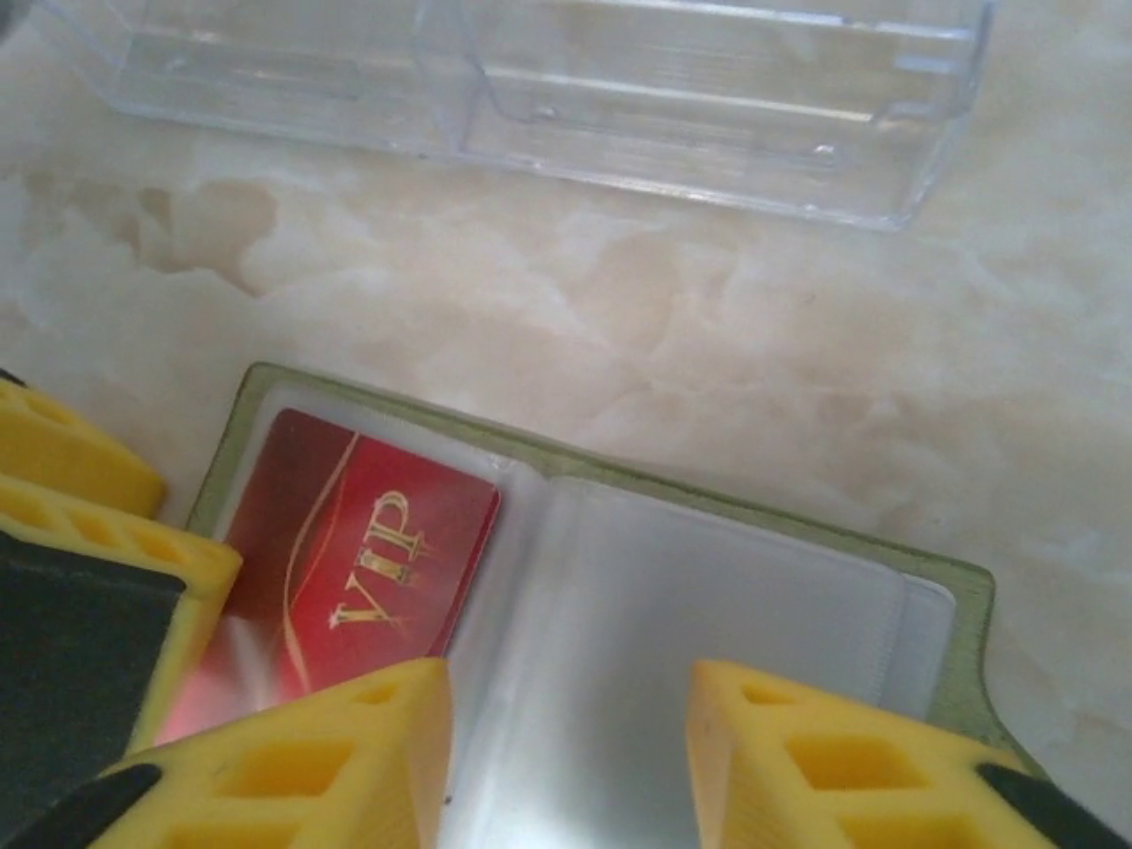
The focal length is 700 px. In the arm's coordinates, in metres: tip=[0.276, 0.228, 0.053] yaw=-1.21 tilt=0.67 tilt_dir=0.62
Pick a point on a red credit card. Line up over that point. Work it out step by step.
Red credit card: pixel (359, 535)
Spot straight below the gripper: (612, 654)
Error right in the picture ≈ -0.049 m
Error up in the picture ≈ 0.023 m
Picture right, in the arm's axes = (cos(yaw), sin(yaw)) = (cos(-1.21), sin(-1.21)) = (0.353, -0.936)
Picture up, in the arm's axes = (-sin(yaw), cos(yaw)) = (0.936, 0.353)
Move = error right × picture right + error up × picture up = -0.049 × (0.353, -0.936) + 0.023 × (0.936, 0.353) = (0.004, 0.054) m
Target = tip + move = (0.276, 0.228) + (0.004, 0.054) = (0.280, 0.282) m
Distance to move = √(0.004² + 0.054²) = 0.054 m
Already lined up (within 0.02 m)? 0.054 ≥ 0.02, so no
